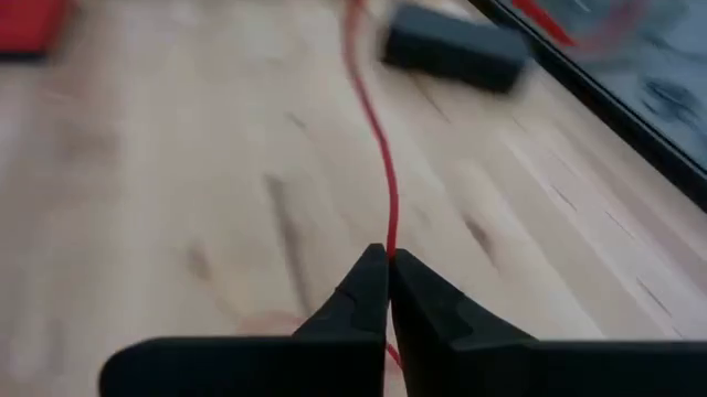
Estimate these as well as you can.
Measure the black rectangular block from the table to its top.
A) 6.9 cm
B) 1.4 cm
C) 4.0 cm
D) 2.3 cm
C)
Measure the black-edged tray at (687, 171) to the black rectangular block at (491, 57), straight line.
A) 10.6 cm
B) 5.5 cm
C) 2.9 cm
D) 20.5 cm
D)
